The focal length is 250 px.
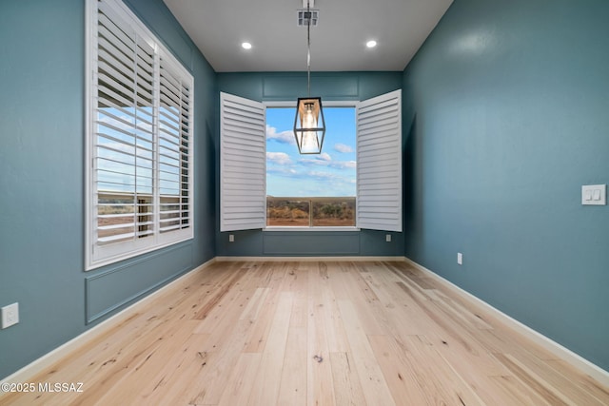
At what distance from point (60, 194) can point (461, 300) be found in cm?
346

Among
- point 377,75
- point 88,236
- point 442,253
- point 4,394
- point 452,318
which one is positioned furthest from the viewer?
point 377,75

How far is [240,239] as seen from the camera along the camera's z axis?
424 cm

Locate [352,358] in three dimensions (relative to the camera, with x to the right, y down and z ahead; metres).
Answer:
(0.31, 1.00, 1.61)

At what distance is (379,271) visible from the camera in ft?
11.9

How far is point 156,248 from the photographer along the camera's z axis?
2.59m

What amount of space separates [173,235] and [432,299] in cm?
291

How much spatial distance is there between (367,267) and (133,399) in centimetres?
313

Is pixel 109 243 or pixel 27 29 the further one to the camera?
pixel 109 243

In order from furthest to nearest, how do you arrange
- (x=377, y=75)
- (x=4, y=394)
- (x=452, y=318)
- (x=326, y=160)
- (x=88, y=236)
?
(x=326, y=160) → (x=377, y=75) → (x=452, y=318) → (x=88, y=236) → (x=4, y=394)

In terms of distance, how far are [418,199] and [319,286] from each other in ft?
6.45

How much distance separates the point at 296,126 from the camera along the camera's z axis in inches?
95.5

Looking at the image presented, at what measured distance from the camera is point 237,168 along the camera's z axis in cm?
393

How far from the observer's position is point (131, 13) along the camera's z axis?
7.30 ft

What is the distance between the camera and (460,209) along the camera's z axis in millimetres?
2707

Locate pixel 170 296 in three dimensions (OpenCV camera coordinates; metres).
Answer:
(-1.44, 1.00, 2.71)

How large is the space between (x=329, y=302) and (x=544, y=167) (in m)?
2.03

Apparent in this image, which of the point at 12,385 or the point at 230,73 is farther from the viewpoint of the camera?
the point at 230,73

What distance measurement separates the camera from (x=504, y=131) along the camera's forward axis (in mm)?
2090

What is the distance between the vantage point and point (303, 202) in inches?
175

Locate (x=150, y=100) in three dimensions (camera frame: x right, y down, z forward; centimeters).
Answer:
(-152, -101, 249)

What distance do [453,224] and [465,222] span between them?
0.23 metres

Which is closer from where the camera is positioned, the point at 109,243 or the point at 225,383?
the point at 225,383
